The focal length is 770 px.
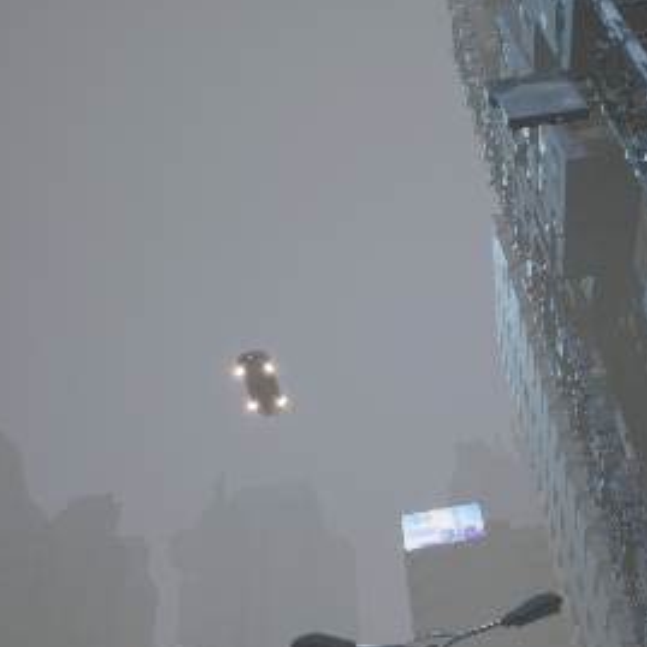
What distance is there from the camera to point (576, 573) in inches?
2236

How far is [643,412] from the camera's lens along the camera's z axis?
1239 inches

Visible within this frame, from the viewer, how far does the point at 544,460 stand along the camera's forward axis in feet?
215

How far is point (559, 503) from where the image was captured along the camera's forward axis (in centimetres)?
6065

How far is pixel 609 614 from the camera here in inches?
1850

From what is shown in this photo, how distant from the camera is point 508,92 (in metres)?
27.8

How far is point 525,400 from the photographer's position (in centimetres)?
7305

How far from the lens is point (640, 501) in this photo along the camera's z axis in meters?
28.6

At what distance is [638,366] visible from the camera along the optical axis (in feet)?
110
